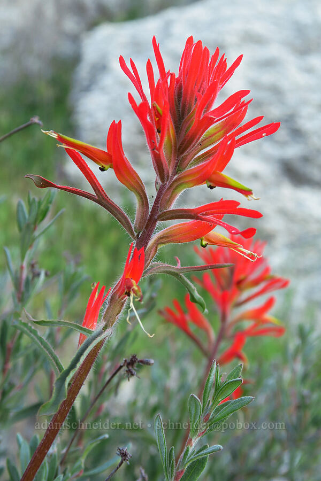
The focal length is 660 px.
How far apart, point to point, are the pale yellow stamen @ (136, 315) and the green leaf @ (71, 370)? 28 mm
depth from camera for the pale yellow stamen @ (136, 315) 213 mm
